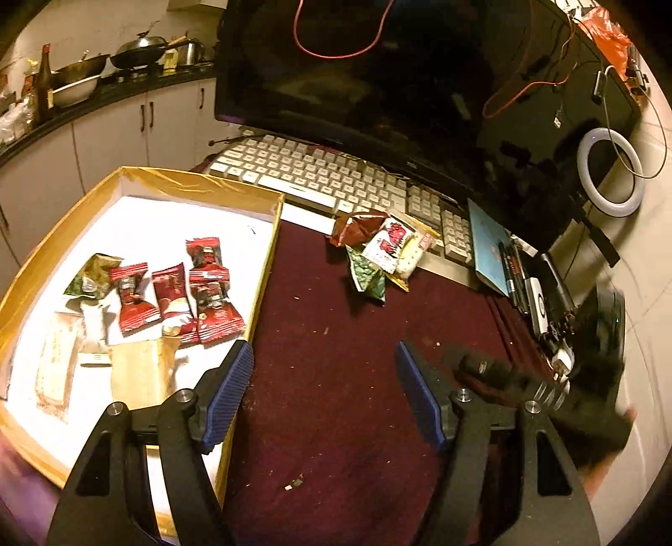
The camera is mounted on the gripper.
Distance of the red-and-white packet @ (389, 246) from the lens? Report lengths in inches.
10.9
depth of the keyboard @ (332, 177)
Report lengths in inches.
13.7
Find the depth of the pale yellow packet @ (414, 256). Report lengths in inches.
11.5
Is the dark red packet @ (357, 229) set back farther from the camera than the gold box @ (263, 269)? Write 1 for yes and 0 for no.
1
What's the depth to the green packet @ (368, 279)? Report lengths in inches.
9.1
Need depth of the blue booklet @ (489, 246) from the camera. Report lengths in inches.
14.0
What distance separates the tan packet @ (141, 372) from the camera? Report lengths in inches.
4.8
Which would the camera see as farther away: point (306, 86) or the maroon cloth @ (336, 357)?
point (306, 86)
